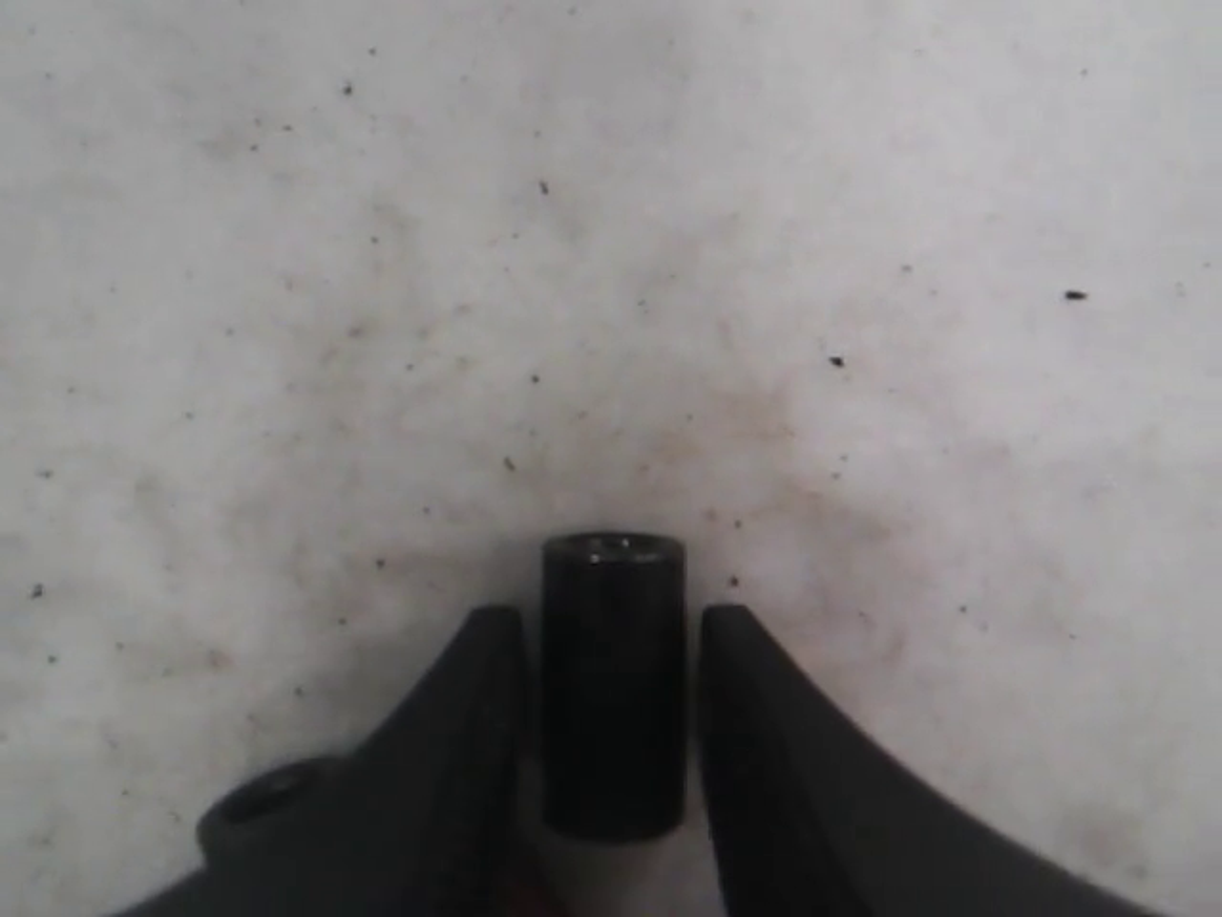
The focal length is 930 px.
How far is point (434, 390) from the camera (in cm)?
11.7
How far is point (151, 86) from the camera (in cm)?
11.2
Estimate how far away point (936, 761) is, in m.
0.12
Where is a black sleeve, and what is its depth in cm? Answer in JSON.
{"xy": [611, 681], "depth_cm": 10.3}
